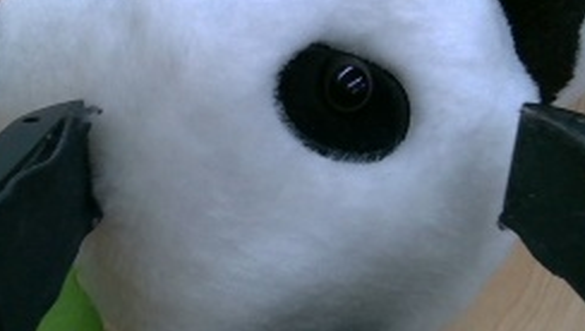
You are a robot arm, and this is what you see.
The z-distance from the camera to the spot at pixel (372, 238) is ten centimetres.
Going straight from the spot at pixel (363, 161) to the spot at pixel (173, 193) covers four centimetres.
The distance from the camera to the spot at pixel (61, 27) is nine centimetres.
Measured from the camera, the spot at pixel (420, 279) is ten centimetres away.
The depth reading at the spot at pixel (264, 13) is ten centimetres.
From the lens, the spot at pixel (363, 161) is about ten centimetres away.
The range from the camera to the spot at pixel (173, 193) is nine centimetres.
